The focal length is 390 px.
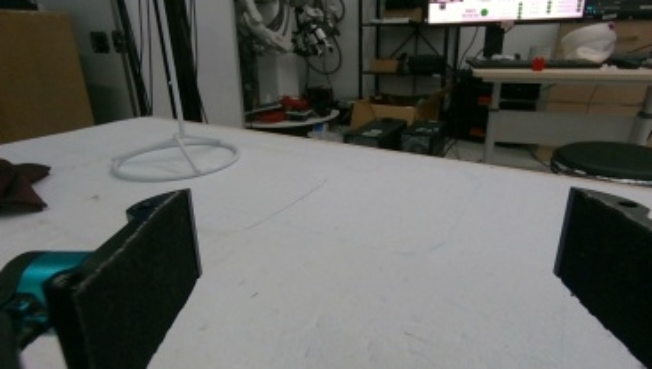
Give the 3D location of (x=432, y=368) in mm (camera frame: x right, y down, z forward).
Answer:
(45, 78, 161)

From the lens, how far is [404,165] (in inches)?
15.89

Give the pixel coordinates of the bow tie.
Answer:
[0,190]

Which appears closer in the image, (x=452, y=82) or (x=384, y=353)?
(x=384, y=353)

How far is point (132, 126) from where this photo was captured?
617mm

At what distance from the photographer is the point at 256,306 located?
20.3 centimetres

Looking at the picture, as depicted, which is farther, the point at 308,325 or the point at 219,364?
the point at 308,325

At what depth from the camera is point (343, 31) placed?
3.129 m

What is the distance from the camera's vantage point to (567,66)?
129.7cm

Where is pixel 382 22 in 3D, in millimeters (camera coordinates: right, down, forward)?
(424, -1209, 2871)

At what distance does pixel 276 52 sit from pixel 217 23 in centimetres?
77.0

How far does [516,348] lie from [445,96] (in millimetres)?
2779

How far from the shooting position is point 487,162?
5.782ft

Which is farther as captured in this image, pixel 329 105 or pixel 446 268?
pixel 329 105

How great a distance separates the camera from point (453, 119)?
2.739 metres

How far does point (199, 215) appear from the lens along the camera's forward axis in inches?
12.09

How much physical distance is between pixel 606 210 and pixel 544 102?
106.60 inches

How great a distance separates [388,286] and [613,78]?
1.304 metres
